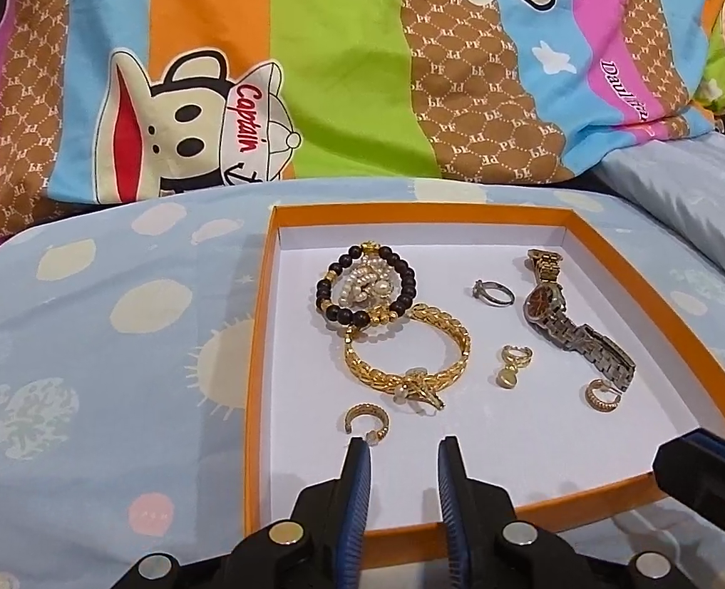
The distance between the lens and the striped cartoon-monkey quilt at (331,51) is 40.9 cm.
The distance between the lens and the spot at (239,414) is 17.4 cm.
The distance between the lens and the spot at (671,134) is 52.2 cm.
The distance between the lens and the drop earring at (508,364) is 19.7 cm.
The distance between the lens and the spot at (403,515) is 13.7 cm.
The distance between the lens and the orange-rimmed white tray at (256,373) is 15.9 cm.
